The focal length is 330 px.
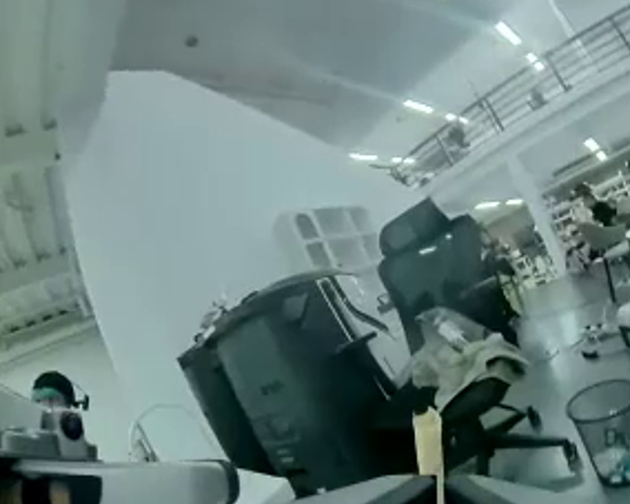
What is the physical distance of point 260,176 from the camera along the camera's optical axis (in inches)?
133.06

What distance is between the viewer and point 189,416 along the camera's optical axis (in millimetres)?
1444

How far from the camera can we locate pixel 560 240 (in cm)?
472.9

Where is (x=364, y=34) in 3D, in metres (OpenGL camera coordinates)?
(0.639, 3.926, -5.763)

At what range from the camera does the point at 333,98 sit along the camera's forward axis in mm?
7168

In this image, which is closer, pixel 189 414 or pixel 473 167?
pixel 189 414

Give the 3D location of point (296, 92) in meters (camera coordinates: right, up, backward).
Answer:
(-0.511, 3.247, -7.032)

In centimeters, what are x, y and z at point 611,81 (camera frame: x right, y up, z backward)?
(424.2, 298.3, -371.9)

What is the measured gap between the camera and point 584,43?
4.11 m

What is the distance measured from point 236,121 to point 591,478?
398.2 centimetres

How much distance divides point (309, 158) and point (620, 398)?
12.114 feet

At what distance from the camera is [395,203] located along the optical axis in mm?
4383

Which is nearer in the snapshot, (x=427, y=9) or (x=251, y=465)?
(x=251, y=465)

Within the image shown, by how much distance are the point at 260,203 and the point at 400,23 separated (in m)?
4.70

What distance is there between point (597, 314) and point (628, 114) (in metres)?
4.26

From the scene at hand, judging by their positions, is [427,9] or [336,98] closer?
[427,9]

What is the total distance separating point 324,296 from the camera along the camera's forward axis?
1.45m

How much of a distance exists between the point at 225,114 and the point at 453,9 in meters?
4.57

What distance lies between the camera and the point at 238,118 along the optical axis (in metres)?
3.67

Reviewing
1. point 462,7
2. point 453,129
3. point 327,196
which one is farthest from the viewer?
point 453,129

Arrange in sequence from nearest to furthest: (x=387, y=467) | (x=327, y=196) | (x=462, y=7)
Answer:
(x=387, y=467) < (x=327, y=196) < (x=462, y=7)

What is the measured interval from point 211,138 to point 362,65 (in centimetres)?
444.3

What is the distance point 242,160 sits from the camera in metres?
3.37
